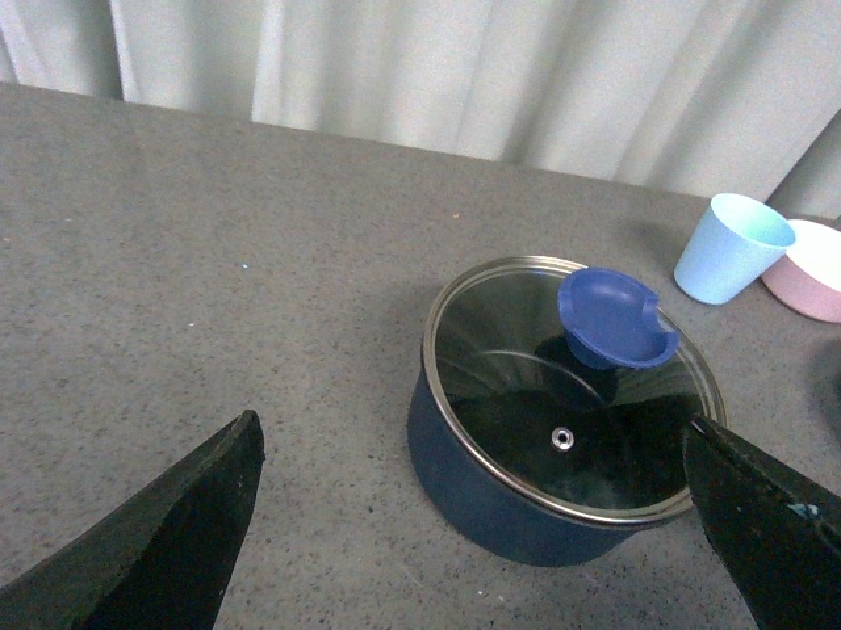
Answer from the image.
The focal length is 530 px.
**From the tips of the fingers, how far is it to the pot at (511, 505), in cm?**
15.2

